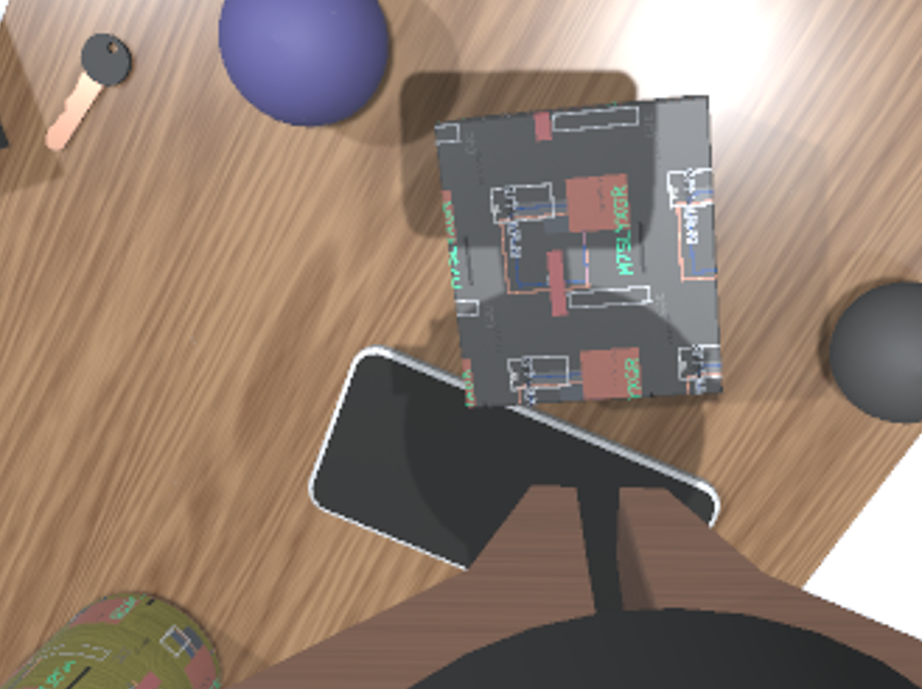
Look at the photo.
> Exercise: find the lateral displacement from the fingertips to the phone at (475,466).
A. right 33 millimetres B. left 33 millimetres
B
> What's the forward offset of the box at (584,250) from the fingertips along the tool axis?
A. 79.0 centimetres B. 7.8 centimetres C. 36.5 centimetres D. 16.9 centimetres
D
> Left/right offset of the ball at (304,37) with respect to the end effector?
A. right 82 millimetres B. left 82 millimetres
B
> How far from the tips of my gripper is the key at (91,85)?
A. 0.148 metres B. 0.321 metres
B
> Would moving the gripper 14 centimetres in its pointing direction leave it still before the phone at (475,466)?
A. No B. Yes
B
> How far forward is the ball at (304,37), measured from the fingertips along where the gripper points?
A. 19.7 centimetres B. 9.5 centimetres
A
